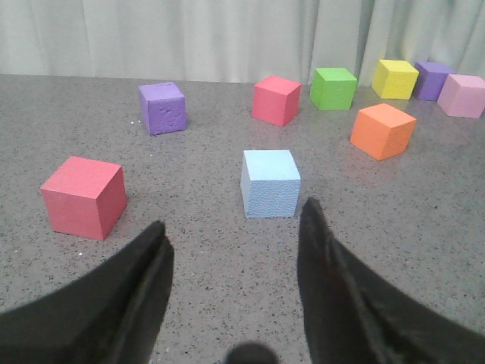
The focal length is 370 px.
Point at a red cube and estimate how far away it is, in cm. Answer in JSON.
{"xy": [85, 195], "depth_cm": 36.8}
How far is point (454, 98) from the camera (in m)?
0.692
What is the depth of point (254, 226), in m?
0.432
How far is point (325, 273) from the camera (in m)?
0.097
